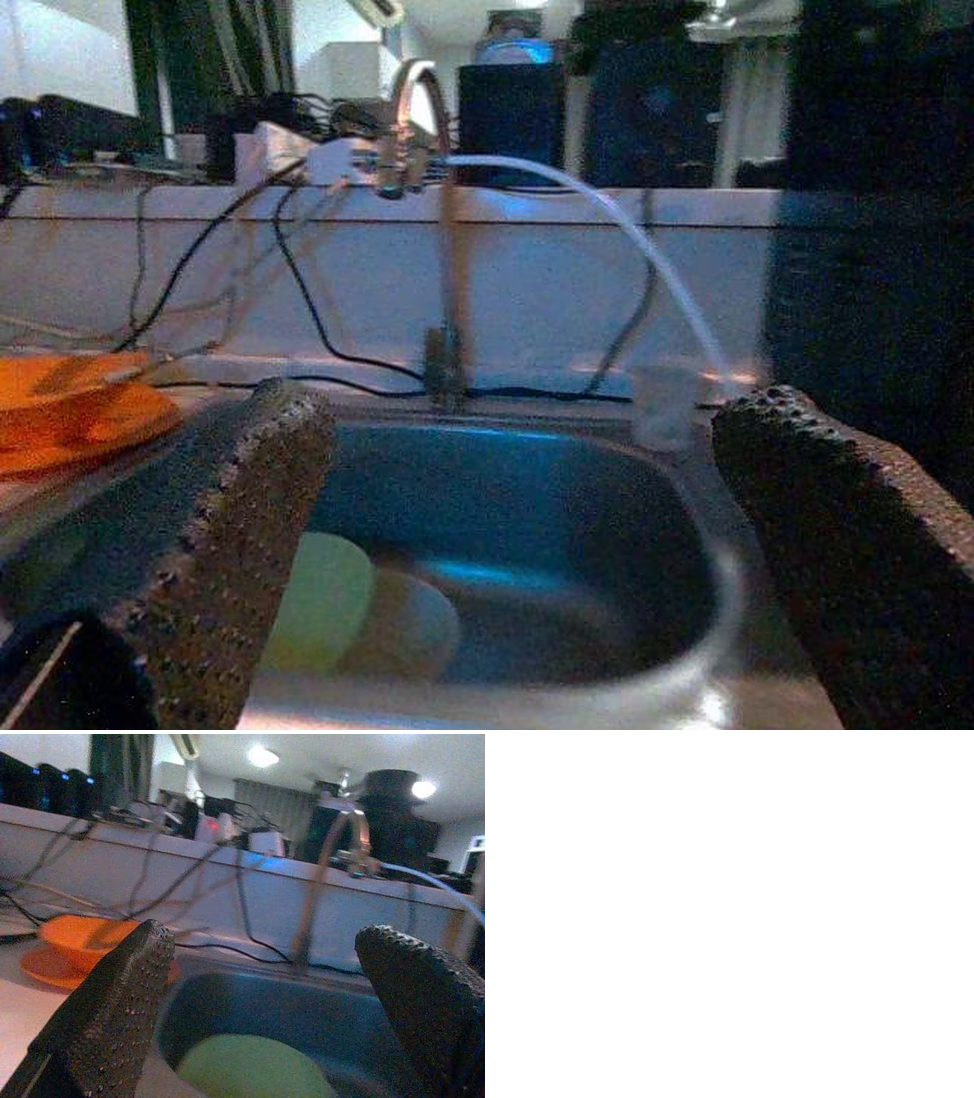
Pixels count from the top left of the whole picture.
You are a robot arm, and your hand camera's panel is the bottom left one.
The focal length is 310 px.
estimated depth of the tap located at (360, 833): 18 in.
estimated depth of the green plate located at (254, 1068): 18 in.
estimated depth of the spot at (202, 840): 27 in.
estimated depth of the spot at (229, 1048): 20 in.
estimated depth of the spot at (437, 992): 3 in.
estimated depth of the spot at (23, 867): 26 in.
